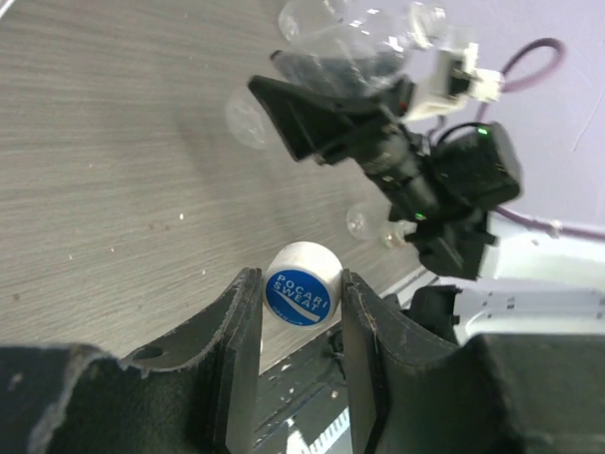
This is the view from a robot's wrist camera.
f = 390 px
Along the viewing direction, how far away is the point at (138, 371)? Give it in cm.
Estimated at 4.2 centimeters.
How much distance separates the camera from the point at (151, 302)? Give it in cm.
The depth is 36.2 centimeters.
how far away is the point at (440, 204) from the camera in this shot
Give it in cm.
Looks like 37.5 centimeters.
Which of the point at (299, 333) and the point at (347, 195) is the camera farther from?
I'd go with the point at (347, 195).
